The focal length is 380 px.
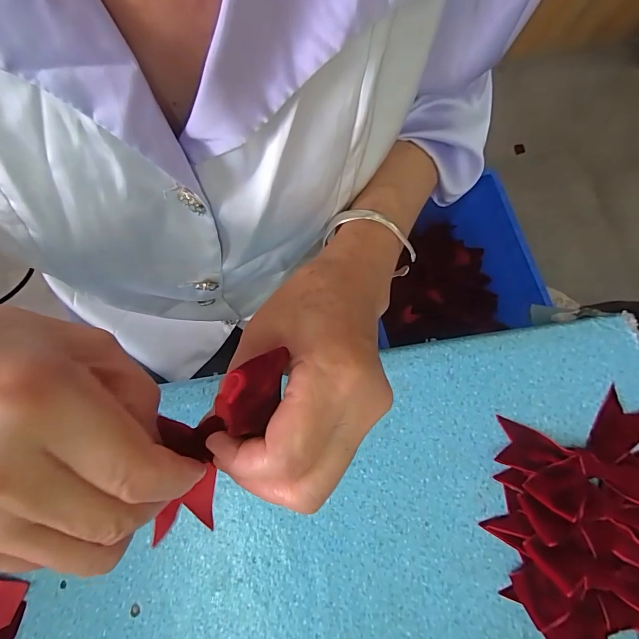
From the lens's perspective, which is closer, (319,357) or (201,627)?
(319,357)

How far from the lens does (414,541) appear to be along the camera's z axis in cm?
31.5

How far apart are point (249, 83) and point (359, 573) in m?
0.339

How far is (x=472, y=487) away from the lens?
33.3 cm

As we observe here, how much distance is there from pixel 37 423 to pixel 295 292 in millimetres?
120

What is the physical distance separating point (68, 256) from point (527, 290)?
1.019 m

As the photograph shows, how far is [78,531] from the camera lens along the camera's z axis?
0.121m

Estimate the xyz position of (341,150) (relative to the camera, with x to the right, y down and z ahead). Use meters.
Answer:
(0.010, -0.092, 0.217)

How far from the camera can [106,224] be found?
204 millimetres

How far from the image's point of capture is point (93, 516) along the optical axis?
0.123 m

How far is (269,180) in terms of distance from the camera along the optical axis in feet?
0.684

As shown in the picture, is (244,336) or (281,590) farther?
(281,590)

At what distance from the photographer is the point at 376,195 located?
0.254 m

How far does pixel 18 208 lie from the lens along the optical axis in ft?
0.590

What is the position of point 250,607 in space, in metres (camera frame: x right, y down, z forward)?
(-0.055, 0.225, 0.284)

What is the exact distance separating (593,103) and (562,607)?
1547 millimetres

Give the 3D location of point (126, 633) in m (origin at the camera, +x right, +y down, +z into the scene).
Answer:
(-0.148, 0.239, 0.267)

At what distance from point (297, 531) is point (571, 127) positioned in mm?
1534

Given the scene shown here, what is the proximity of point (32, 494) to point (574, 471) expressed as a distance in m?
0.380

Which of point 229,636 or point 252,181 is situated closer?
point 252,181

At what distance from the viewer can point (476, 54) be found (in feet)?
0.747

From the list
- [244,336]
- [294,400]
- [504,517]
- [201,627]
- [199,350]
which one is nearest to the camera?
[294,400]

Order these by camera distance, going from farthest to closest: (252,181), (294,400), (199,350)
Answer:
(199,350) → (252,181) → (294,400)
